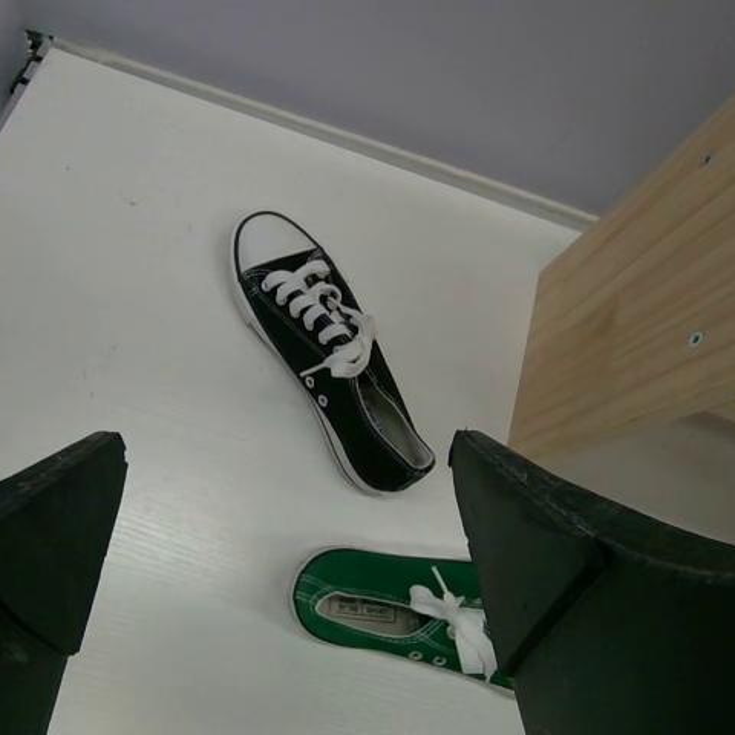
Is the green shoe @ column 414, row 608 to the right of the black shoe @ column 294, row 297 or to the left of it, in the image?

right

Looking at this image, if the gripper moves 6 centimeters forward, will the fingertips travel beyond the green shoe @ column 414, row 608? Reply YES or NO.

YES

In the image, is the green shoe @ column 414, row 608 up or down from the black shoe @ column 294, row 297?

down

